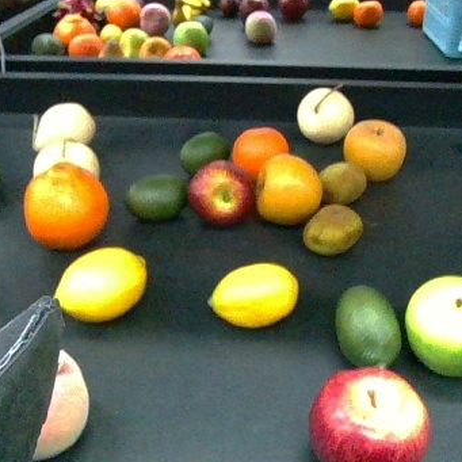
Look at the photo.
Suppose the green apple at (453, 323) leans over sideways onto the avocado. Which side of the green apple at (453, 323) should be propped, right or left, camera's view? left
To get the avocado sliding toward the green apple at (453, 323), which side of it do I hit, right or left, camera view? left
